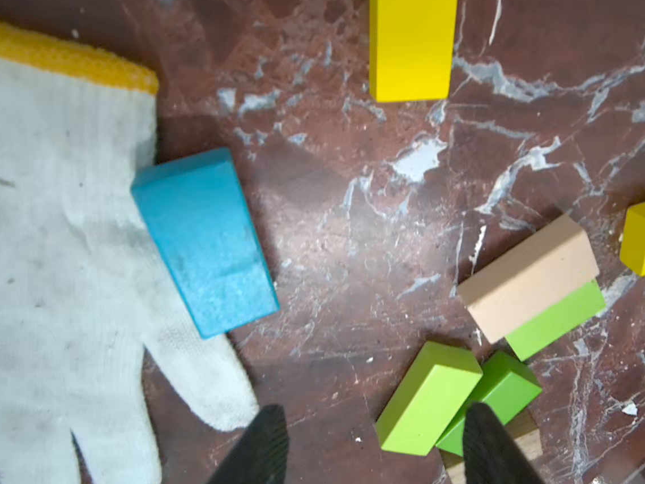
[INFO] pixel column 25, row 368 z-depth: 16.5cm
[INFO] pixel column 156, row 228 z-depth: 12.7cm
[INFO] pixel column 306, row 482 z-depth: 23.9cm
